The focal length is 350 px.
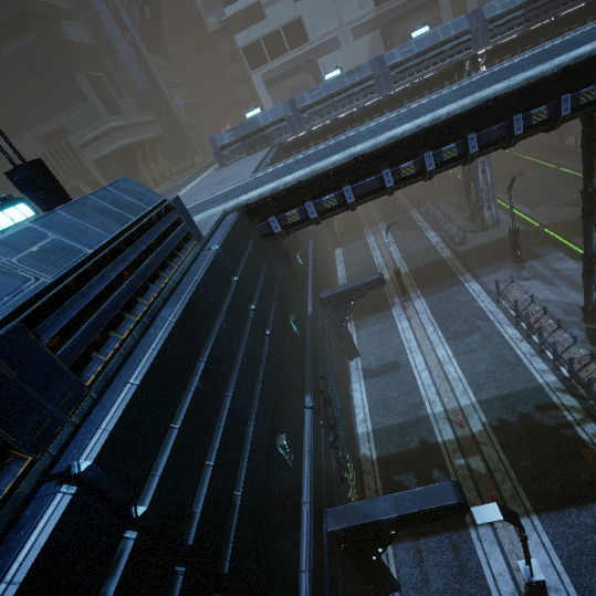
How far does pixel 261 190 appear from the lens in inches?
459

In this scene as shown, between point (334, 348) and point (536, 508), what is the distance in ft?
34.1

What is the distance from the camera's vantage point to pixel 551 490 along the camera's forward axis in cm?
1156

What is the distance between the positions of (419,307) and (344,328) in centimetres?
599

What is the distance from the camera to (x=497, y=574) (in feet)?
34.1

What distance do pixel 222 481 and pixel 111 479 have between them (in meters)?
2.21

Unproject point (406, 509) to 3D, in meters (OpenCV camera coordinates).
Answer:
(2.72, 5.29, 8.50)

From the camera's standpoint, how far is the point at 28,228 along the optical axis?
538 cm

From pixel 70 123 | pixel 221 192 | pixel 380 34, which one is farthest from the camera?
pixel 380 34

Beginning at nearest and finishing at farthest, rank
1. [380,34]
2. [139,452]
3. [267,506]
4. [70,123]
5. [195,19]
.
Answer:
1. [139,452]
2. [267,506]
3. [70,123]
4. [380,34]
5. [195,19]

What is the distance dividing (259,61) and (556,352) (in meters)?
45.3

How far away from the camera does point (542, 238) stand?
25065 mm

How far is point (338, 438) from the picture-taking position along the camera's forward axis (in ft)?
43.3

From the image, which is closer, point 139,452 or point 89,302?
point 139,452

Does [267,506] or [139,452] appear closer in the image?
[139,452]

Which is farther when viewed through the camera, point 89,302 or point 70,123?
point 70,123

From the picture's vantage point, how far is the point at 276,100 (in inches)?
1807

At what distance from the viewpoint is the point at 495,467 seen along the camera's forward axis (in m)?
12.9

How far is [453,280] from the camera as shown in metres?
23.9

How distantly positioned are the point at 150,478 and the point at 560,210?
33743 millimetres

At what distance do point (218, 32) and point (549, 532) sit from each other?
5793 cm

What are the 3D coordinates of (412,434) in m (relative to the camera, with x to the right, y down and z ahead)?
(5.28, 6.23, 15.64)

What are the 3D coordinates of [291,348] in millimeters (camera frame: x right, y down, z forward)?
(-197, 1786, 12241)
